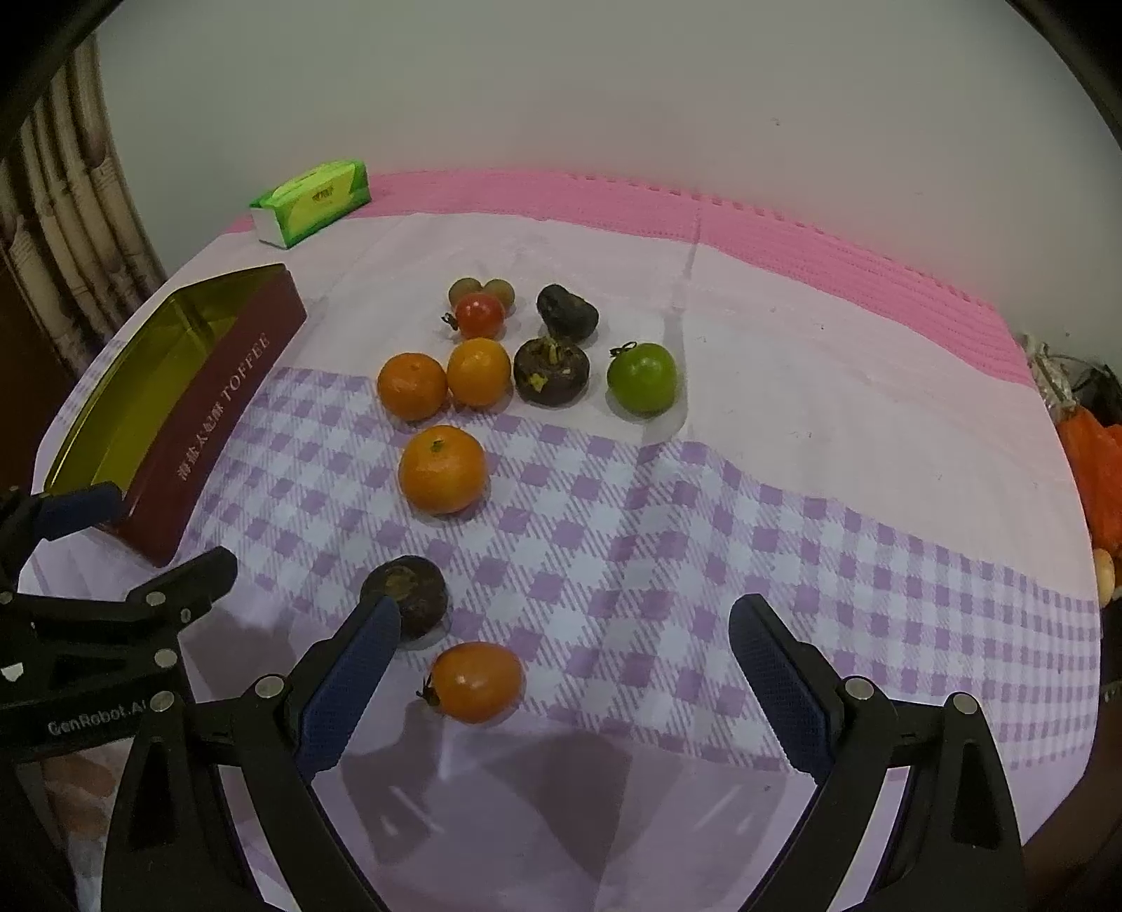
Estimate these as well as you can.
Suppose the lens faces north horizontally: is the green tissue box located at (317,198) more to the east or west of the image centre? west
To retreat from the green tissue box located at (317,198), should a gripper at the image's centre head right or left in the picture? right
